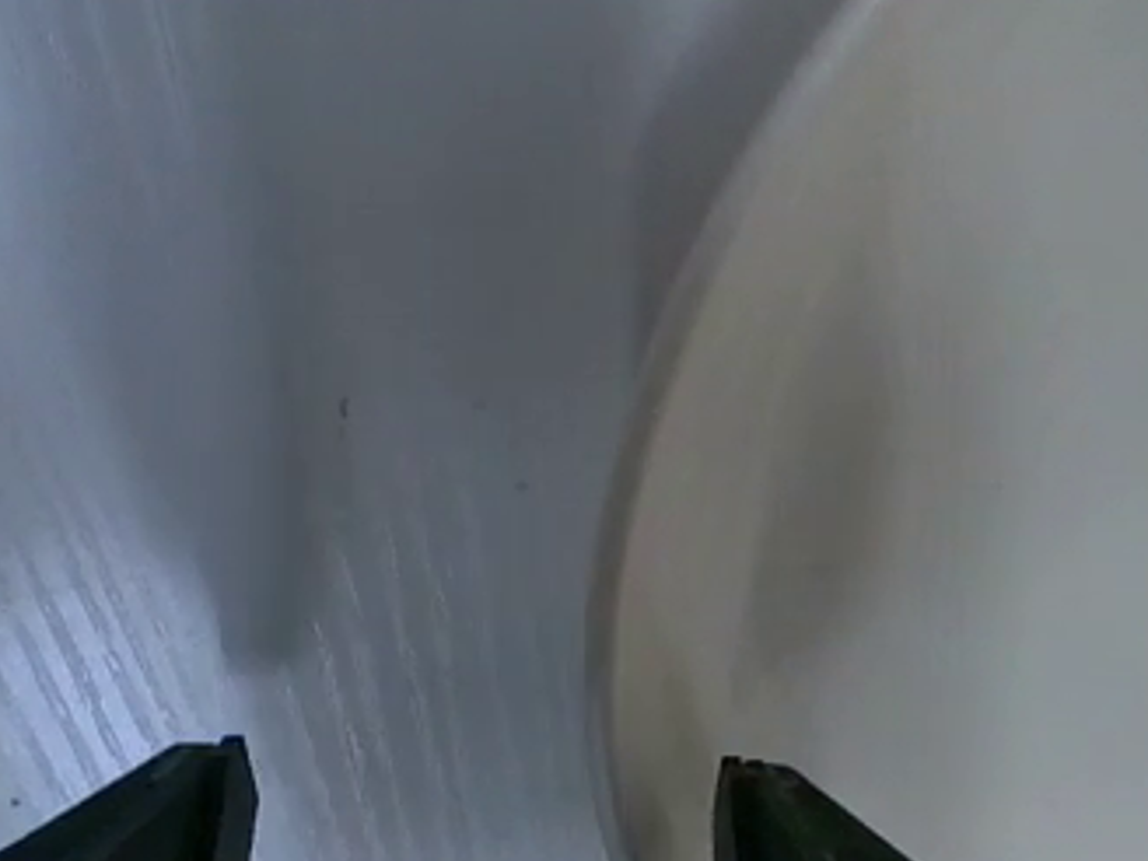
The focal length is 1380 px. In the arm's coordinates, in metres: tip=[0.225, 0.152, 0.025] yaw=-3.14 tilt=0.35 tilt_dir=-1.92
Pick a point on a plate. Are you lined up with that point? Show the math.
Plate: pixel (1132, 488)
Going straight down, the gripper lands at: (460, 695)
Gap right in the image: about 0.077 m
Gap up in the image: about 0.024 m
Image right, in the arm's axes = (cos(yaw), sin(yaw)) = (cos(-3.14), sin(-3.14)) = (-1.000, -0.002)
Image up, in the arm's axes = (-sin(yaw), cos(yaw)) = (0.002, -1.000)
Move = gap right * image right + gap up * image up = 0.077 * (-1.000, -0.002) + 0.024 * (0.002, -1.000) = (-0.077, -0.024) m
New position = tip + move = (0.225, 0.152) + (-0.077, -0.024) = (0.148, 0.128) m
Length of the move = sqrt((-0.077)^2 + (-0.024)^2) = 0.081 m
Lined up (within 0.02 m)? 0.081 >= 0.02, so no
